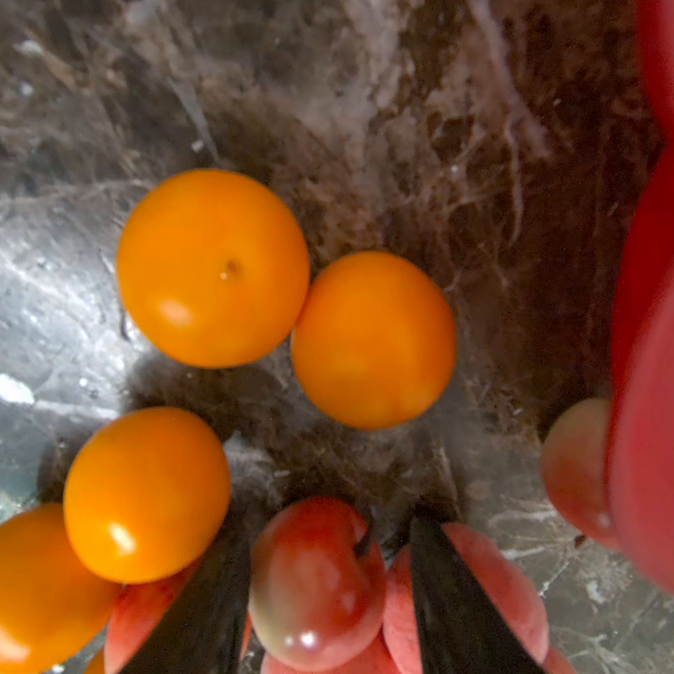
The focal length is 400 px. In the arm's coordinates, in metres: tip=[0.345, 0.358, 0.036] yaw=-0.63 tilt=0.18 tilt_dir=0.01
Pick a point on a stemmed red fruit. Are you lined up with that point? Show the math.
Stemmed red fruit: at (316, 596)
Spot straight below the gripper: (331, 544)
Offset right in the image ≈ -0.005 m
Offset up in the image ≈ -0.001 m
Image right, in the arm's axes = (cos(yaw), sin(yaw)) = (cos(-0.63), sin(-0.63)) = (0.808, -0.589)
Image up, in the arm's axes = (-sin(yaw), cos(yaw)) = (0.589, 0.808)
Move = offset right * image right + offset up * image up = -0.005 * (0.808, -0.589) + (-0.001) * (0.589, 0.808) = (-0.005, 0.002) m
Target = tip + move = (0.345, 0.358) + (-0.005, 0.002) = (0.340, 0.360) m
Distance to move = sqrt((-0.005)^2 + 0.002^2) = 0.005 m
Lined up (within 0.02 m)? 0.005 < 0.02, so yes
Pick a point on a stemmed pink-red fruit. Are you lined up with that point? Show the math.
Stemmed pink-red fruit: at (572, 461)
Spot straight below the gripper: (331, 544)
Offset right in the image ≈ 0.063 m
Offset up in the image ≈ 0.014 m
Image right, in the arm's axes = (cos(yaw), sin(yaw)) = (cos(-0.63), sin(-0.63)) = (0.808, -0.589)
Image up, in the arm's axes = (-sin(yaw), cos(yaw)) = (0.589, 0.808)
Move = offset right * image right + offset up * image up = 0.063 * (0.808, -0.589) + 0.014 * (0.589, 0.808) = (0.059, -0.026) m
Target = tip + move = (0.345, 0.358) + (0.059, -0.026) = (0.404, 0.332) m
Distance to move = sqrt(0.059^2 + (-0.026)^2) = 0.064 m
Lined up (within 0.02 m)? 0.064 >= 0.02, so no
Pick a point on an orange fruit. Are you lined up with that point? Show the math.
Orange fruit: at (214, 267)
Spot straight below the gripper: (331, 544)
Offset right in the image ≈ -0.020 m
Offset up in the image ≈ 0.066 m
Image right, in the arm's axes = (cos(yaw), sin(yaw)) = (cos(-0.63), sin(-0.63)) = (0.808, -0.589)
Image up, in the arm's axes = (-sin(yaw), cos(yaw)) = (0.589, 0.808)
Move = offset right * image right + offset up * image up = -0.020 * (0.808, -0.589) + 0.066 * (0.589, 0.808) = (0.023, 0.065) m
Target = tip + move = (0.345, 0.358) + (0.023, 0.065) = (0.368, 0.423) m
Distance to move = sqrt(0.023^2 + 0.065^2) = 0.069 m
Lined up (within 0.02 m)? 0.069 >= 0.02, so no
